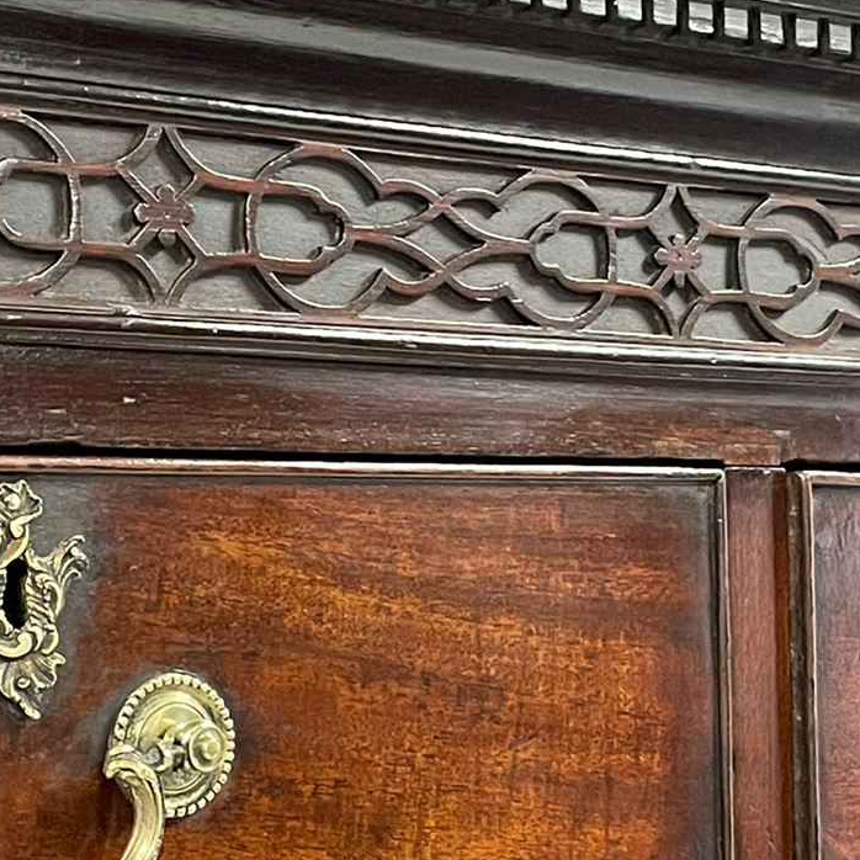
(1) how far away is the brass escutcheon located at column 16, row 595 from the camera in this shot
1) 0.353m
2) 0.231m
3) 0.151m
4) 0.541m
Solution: 4)
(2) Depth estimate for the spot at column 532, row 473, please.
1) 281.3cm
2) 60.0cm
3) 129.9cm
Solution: 2)
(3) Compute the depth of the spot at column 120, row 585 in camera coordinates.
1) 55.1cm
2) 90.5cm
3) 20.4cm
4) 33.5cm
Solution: 1)
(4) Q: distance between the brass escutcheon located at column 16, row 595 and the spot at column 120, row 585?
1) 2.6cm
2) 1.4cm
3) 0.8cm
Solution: 1)
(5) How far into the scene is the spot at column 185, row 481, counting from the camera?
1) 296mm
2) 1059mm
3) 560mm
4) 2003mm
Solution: 3)
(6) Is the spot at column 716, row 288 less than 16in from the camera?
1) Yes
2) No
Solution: 2)
